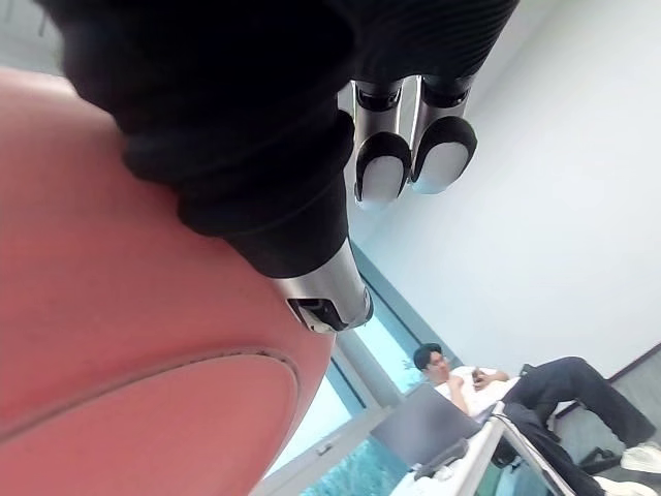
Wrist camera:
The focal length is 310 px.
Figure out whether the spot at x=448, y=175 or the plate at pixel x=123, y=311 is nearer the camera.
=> The plate at pixel x=123, y=311.
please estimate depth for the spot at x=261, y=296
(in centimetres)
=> 8.7 cm.
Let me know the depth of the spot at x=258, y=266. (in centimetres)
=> 7.6 cm.
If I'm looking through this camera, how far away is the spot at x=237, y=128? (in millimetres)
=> 50 mm.
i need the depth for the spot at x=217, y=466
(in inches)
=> 3.9 in.
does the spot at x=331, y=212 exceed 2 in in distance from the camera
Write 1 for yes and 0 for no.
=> 1
